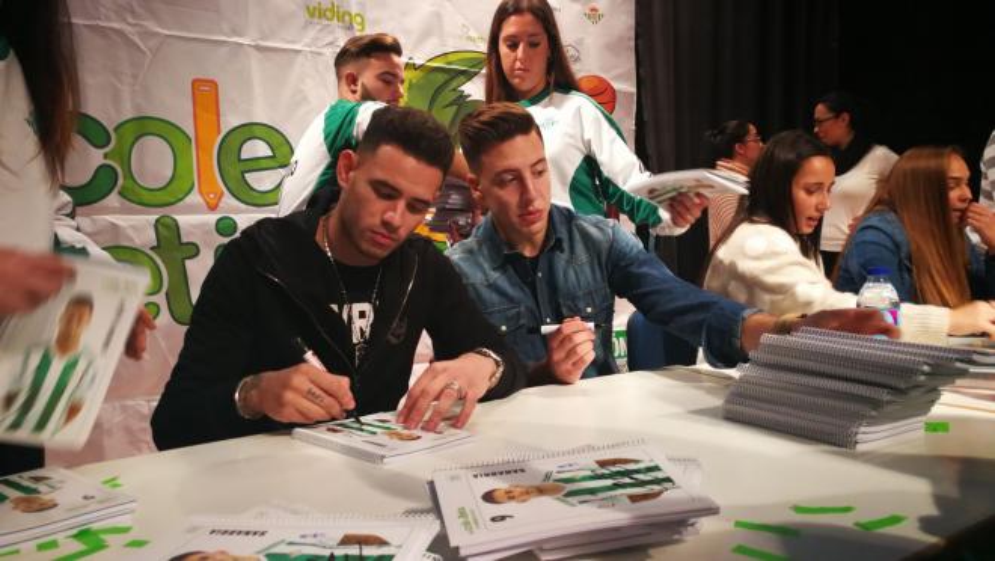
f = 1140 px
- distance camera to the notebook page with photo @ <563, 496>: 4.1 ft
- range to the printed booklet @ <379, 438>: 5.0 ft
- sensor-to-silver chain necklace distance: 6.1 ft
